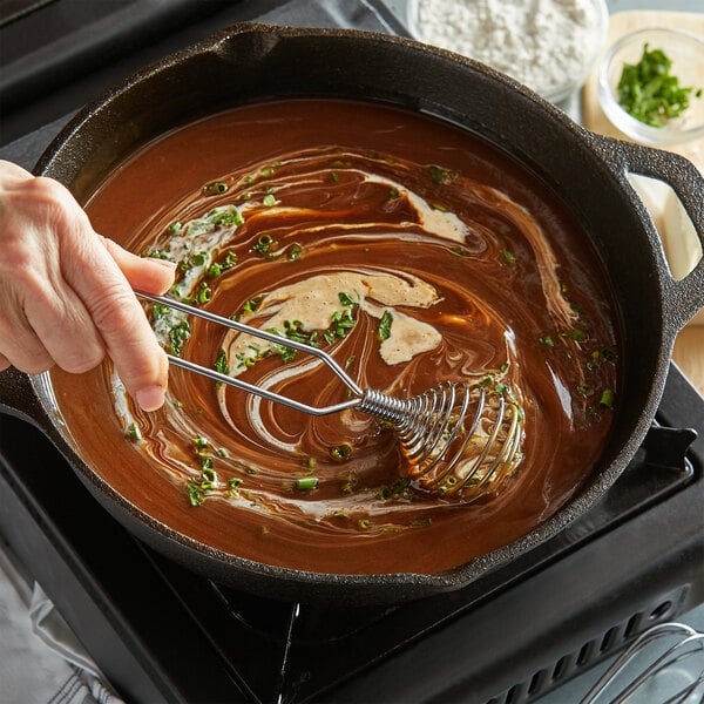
Operator: How far from the brown gravy in pan at pixel [366, 297] is the spring coil whisk at pixel [425, 421] in millimeters?
Robot: roughly 86 millimeters
Operator: Which one is more distant from the lens: point [127, 418] or point [668, 130]?
Robot: point [668, 130]
Operator: how far away is point [489, 246] from point [668, 130]
In millimeters, please.
Robot: roughly 186 millimeters
Operator: How far do you reckon point [308, 319] is from point [127, 418] in millimeters?
Robot: roughly 94 millimeters
Operator: depth of the spring coil whisk at pixel [425, 421]
In millimeters, please.
Robot: roughly 737 millimeters
Operator: Depth reading at point [489, 246] in millimeters?
Robot: roughly 813 millimeters
